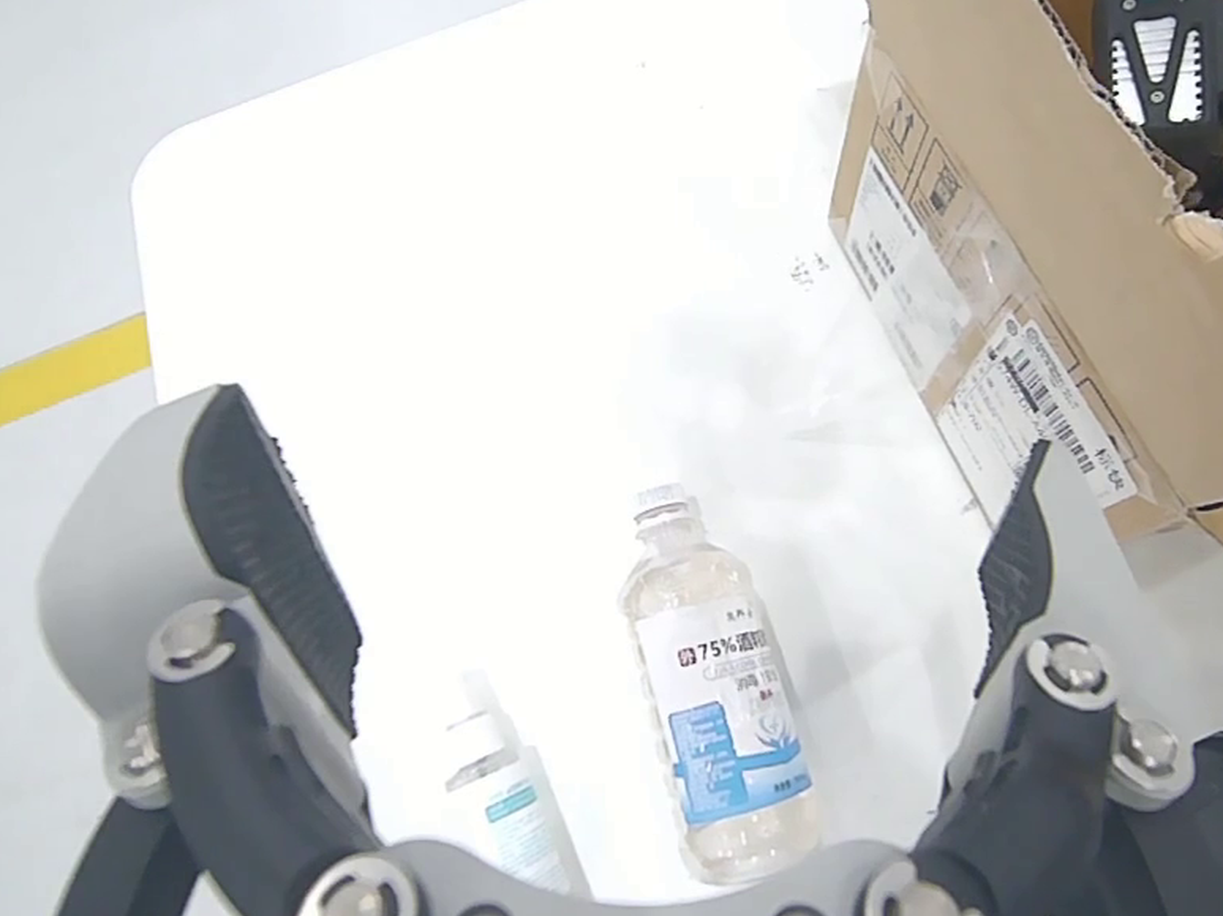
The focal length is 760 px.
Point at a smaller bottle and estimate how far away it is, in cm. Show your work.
Pixel: (498, 795)
Edge pixels: (452, 812), (544, 776)
Span in pixels = √((544 − 452)² + (812 − 776)²) = 99 px
True span ≈ 4.6 cm
Distance from the camera = focal length × true span ÷ span in pixels = 760 × 4.6 ÷ 99 = 35.3 cm
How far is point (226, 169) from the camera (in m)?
0.522
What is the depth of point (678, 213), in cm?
48.5
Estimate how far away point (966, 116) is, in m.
0.258
